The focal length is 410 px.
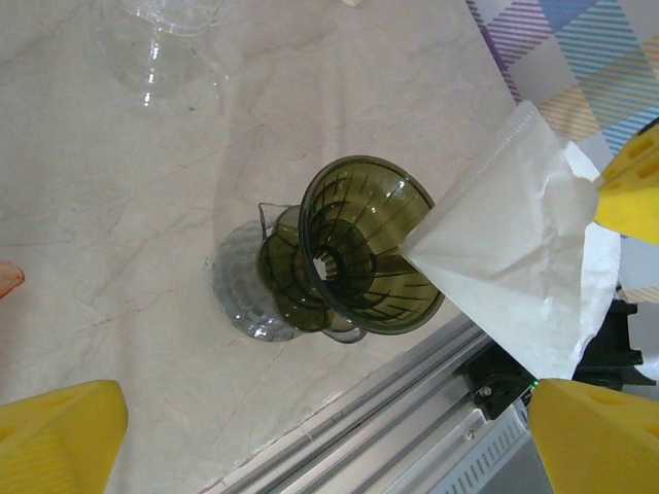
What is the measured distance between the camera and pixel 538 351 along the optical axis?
194 millimetres

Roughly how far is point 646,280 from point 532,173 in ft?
2.167

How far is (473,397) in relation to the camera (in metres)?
0.457

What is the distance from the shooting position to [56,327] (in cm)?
28.7

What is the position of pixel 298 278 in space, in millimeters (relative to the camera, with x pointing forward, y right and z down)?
(274, -17, 20)

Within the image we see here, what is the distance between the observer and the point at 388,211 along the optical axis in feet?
0.890

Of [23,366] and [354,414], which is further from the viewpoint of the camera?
[354,414]

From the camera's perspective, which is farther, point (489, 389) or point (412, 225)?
point (489, 389)

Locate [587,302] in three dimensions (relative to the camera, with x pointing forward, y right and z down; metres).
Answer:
(0.188, 0.124, 0.025)

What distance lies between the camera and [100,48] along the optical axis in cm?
35.6

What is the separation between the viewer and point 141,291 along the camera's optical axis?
32.1 centimetres

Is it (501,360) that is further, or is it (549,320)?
(501,360)

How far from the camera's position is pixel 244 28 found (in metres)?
0.440

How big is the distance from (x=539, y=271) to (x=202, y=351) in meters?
0.259

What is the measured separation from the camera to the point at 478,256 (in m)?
0.176

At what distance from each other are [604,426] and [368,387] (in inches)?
13.59

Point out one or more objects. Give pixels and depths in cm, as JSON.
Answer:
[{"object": "filter", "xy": [520, 252], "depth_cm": 17.5}, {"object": "dripper", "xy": [355, 242], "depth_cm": 29.6}, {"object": "metal rail", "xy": [412, 391], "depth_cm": 42.1}]

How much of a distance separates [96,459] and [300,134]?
39.4cm
